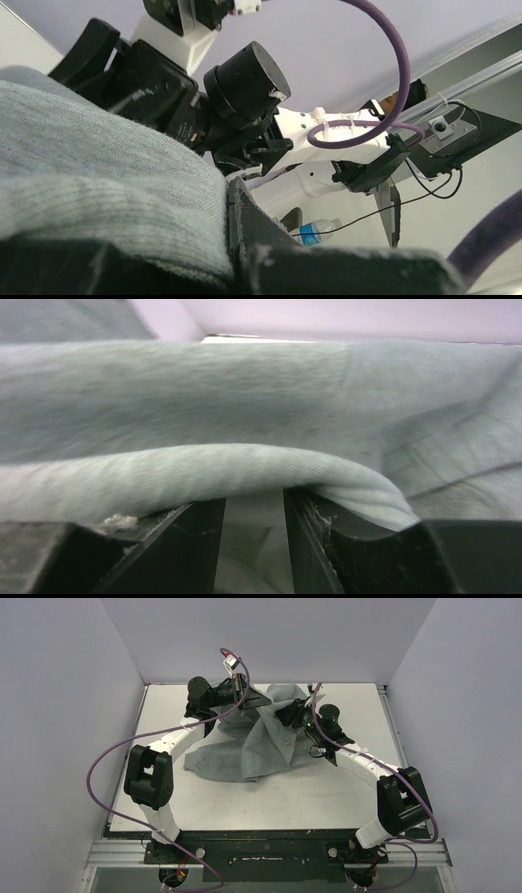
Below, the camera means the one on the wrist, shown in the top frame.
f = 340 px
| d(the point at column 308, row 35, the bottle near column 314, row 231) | 55.0 centimeters |
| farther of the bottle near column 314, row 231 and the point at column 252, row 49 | the bottle near column 314, row 231 |
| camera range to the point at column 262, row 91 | 27.8 centimeters |
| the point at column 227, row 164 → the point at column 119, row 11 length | 48.7 centimeters |
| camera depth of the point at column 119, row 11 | 64.7 centimeters |
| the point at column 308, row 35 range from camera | 79.2 centimeters |
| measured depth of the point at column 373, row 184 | 52.5 centimeters |
